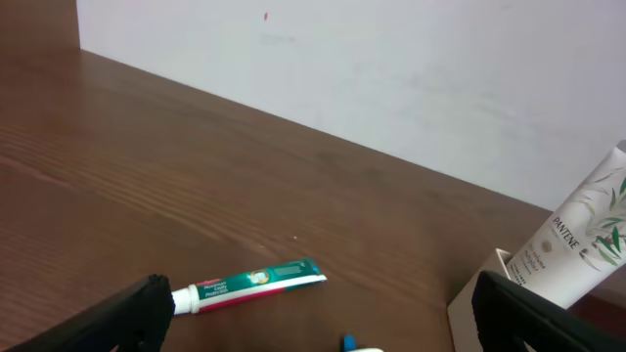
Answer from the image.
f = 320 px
how much do we shift the wrist sideways to center the fingers on the white tube @ x=577, y=240
Answer:
Measured left/right from the fingertips, the white tube @ x=577, y=240 sits 182 millimetres right.
How far do I need to slide sideways to line up with the container @ x=466, y=311?
Answer:
The left/right gap between the gripper fingers and the container @ x=466, y=311 measures 43 millimetres right.
remaining end effector advance to the white tube @ x=577, y=240?
Answer:
Along the tool axis, the white tube @ x=577, y=240 sits beyond the tool tip by 106 millimetres.
Guess how far the container @ x=466, y=311 is from the lens.
Answer:
The distance between the camera and the container @ x=466, y=311 comes out to 87 millimetres.
